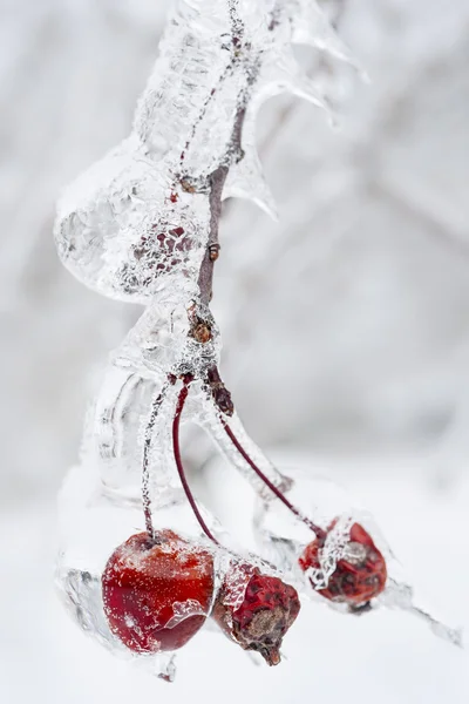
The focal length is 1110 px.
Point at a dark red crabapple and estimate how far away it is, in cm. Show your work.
Location: (157, 591)
Edge pixels: (135, 651), (177, 535)
Apparent size = sqrt((177 - 135)**2 + (651 - 535)**2) = 123 px
Real size ~ 1.5 cm
Distance from the camera = focal length * real size / apparent size = 1110 * 1.5 / 123 = 13.5 cm
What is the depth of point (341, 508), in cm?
15.8
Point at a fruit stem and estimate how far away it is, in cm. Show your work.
Location: (181, 464)
Edge pixels: (184, 379), (217, 545)
Apparent size = sqrt((217 - 184)**2 + (545 - 379)**2) = 169 px
Real size ~ 2.1 cm
Distance from the camera = focal length * real size / apparent size = 1110 * 2.1 / 169 = 13.8 cm
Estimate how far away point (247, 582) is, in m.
0.137
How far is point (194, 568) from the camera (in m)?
0.137
